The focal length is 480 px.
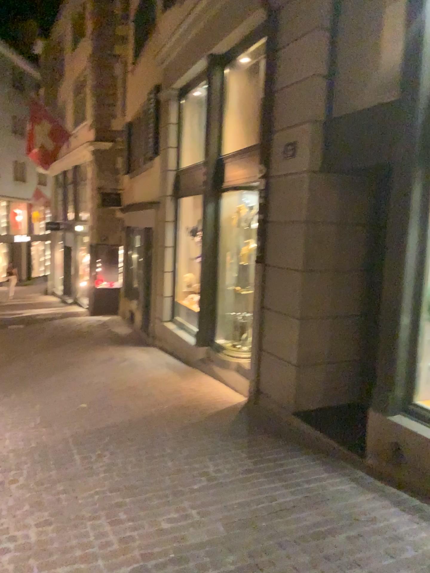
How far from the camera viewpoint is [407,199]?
11.6 ft

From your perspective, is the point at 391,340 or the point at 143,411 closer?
the point at 391,340

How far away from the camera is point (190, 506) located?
3.10 metres

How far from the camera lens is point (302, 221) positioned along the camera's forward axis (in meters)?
4.58

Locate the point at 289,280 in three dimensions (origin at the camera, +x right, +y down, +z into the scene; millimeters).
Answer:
(751, -4, 4789)

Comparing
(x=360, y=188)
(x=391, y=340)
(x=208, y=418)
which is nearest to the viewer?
(x=391, y=340)

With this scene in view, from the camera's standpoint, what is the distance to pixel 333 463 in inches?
149

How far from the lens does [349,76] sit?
167 inches

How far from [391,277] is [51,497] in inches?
114

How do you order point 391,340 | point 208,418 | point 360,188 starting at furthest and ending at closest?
point 208,418
point 360,188
point 391,340

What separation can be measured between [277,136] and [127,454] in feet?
10.7

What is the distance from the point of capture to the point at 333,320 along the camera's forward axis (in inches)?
193

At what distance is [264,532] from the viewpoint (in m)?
2.80

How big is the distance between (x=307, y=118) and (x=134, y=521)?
145 inches

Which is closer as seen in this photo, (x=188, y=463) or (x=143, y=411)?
(x=188, y=463)

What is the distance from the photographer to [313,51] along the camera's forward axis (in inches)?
175

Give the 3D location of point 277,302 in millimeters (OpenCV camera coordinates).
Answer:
(663, 229, 4973)

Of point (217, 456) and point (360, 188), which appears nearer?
point (217, 456)

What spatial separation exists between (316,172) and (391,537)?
3105 millimetres

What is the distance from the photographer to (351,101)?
423cm

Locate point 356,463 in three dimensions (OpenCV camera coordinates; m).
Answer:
(1.12, 1.45, 3.77)

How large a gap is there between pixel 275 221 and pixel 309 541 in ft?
9.96

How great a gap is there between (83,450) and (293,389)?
2.10 metres
